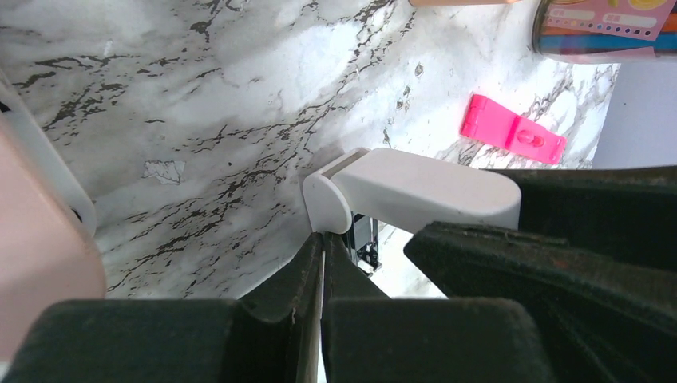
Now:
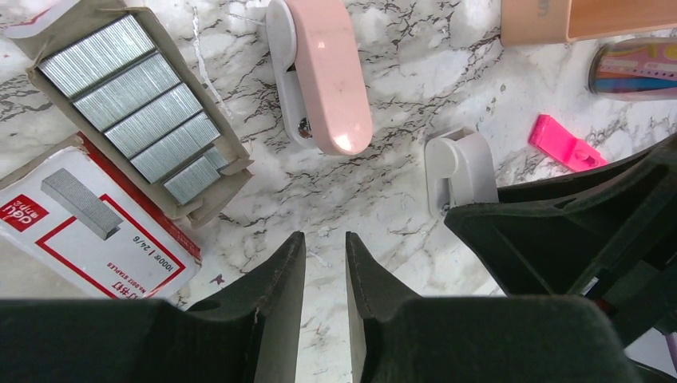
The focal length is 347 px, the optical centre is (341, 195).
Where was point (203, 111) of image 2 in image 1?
out of view
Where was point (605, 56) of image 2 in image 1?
[553, 4]
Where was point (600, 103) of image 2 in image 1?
[546, 63]
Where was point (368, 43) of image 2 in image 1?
[133, 39]
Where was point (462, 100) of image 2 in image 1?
[356, 101]
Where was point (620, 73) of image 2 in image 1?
[572, 29]
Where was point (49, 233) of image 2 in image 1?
out of view
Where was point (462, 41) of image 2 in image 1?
[342, 7]
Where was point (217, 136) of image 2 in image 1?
out of view
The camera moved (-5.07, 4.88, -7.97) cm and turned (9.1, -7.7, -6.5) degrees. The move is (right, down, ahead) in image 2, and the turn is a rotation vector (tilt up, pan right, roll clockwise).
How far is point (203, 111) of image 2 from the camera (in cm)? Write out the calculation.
Match in image 1: out of view, so can't triangulate
Estimated depth ≈ 14.1 cm
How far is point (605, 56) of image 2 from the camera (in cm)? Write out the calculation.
Match in image 1: (553, 4)
Lens distortion: small
With the camera's turn undone = (553, 4) rotated by (-9.1, 7.7, 6.5) degrees = (624, 84)
Disparity in y = 84 - 56 = 28 px
Pixels from centre = 84 - 195 = -111 px
Depth = (focal length · move down - pixels from centre · move ahead) / disparity = (347 · 4.88 - (-111) · (-7.97)) / 28 = (1693.36 - 884.67) / 28 = 808.69 / 28 = 28.9 cm
